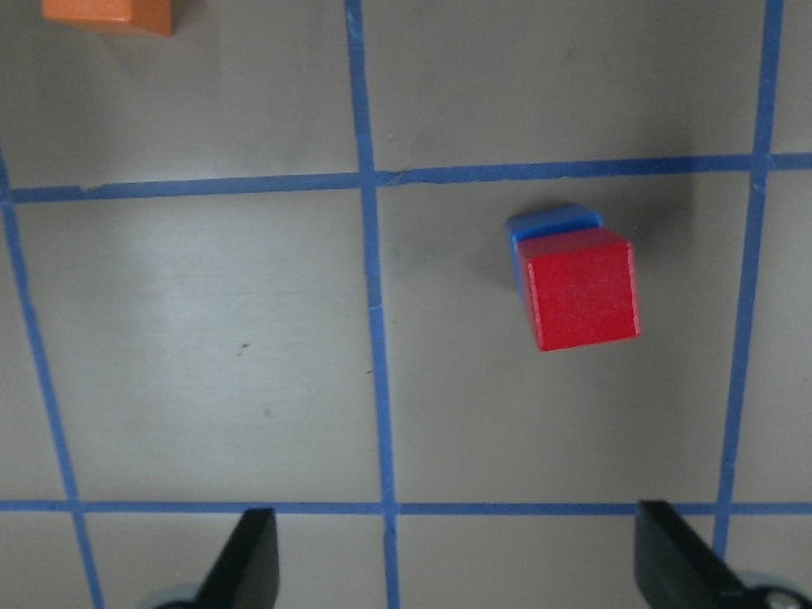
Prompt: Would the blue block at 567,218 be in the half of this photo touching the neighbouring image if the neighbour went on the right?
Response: yes

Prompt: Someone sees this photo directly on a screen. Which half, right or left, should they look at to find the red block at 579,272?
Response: right

